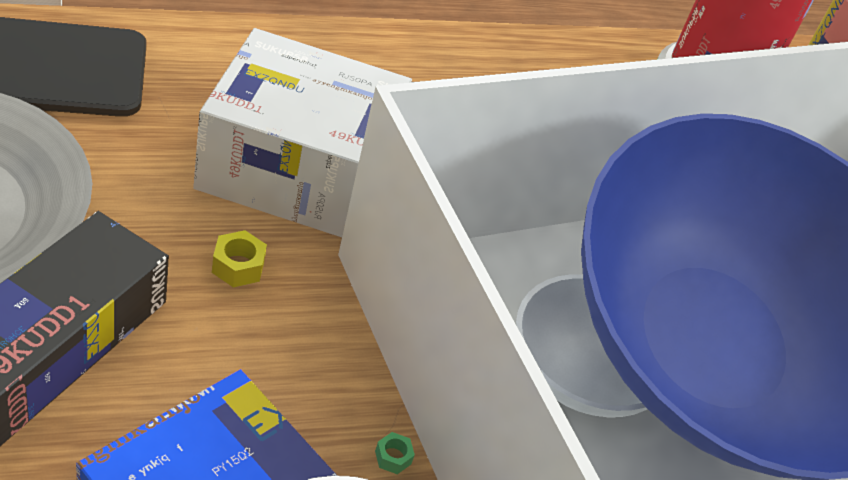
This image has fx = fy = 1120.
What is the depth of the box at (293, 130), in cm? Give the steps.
Real size: about 9.9 cm
Endpoints: (267, 212), (320, 49)
Size in the image = sqrt((320 - 267)^2 + (212 - 49)^2) = 171 px
Depth = focal length * real size / size in the image = 1120 * 9.9 / 171 = 64.8 cm
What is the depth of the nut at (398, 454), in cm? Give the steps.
Real size: about 1.8 cm
Endpoints: (376, 446), (412, 459)
Size in the image = sqrt((412 - 376)^2 + (459 - 446)^2) = 38 px
Depth = focal length * real size / size in the image = 1120 * 1.8 / 38 = 53.1 cm
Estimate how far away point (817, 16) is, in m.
2.372
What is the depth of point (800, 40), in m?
0.871
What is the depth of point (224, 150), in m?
0.601
